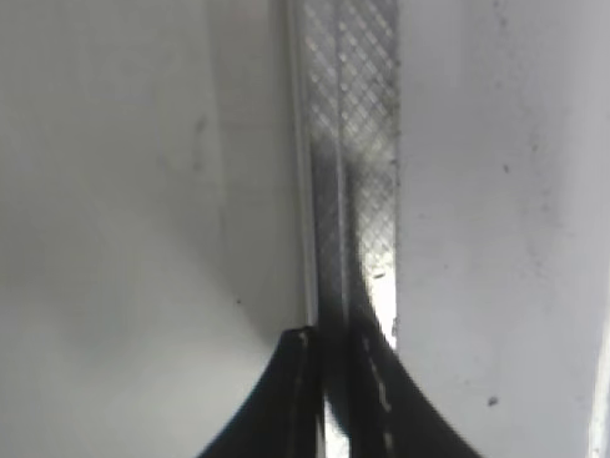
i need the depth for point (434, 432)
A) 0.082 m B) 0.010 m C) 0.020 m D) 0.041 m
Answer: A
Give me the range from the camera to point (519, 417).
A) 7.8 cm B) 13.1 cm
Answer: B
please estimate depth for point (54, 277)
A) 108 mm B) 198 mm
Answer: A
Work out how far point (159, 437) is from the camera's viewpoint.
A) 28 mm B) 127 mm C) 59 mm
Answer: B
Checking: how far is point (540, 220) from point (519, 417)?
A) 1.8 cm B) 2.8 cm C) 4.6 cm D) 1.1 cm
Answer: C
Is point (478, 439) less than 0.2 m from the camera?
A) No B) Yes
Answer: B
